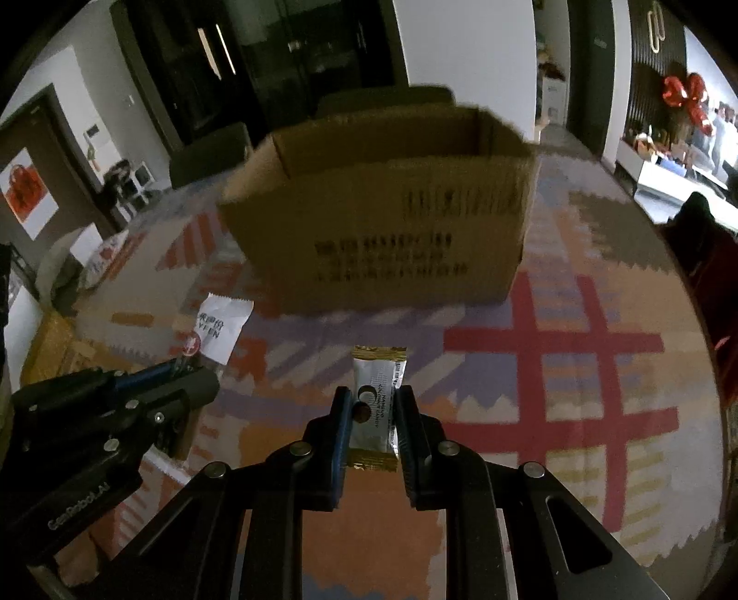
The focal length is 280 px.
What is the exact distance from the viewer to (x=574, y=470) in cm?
16.1

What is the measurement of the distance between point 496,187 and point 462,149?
0.478 feet

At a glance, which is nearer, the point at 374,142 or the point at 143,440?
the point at 143,440

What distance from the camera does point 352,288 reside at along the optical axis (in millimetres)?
254

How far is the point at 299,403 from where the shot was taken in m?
0.242

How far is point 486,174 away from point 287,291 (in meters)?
0.199

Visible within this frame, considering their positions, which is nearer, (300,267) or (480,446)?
(480,446)

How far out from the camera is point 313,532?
0.575 feet

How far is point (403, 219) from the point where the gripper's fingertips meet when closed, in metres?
0.120

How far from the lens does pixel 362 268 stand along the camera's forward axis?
0.231 m

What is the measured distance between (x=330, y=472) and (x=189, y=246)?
1.781 feet

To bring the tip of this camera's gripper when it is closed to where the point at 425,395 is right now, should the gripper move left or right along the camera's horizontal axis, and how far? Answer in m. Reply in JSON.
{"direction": "right", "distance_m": 0.042}

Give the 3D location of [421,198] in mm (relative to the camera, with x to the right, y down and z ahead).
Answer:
(31, -77, 171)

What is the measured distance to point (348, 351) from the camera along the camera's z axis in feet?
0.864

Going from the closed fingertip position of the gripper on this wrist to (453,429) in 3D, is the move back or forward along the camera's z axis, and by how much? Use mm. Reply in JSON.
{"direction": "forward", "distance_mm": 77}

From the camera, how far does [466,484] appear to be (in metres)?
0.061

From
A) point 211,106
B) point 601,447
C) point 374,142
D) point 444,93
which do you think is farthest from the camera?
point 211,106

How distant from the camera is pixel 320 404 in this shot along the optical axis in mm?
239

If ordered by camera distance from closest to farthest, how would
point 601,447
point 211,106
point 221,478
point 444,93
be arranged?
1. point 221,478
2. point 601,447
3. point 444,93
4. point 211,106

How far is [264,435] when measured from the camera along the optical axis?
0.229 meters

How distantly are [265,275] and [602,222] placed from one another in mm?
450

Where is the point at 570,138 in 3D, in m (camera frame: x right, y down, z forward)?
(2.091, -1.904, 2.020)

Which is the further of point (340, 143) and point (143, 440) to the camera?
point (340, 143)

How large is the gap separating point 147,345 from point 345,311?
316mm

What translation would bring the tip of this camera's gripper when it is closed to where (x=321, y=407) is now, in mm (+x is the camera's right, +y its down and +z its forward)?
(-46, 41, 108)

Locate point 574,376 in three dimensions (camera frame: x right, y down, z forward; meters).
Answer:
(0.180, 0.052, 0.205)

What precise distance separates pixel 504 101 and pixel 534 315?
128.6 cm
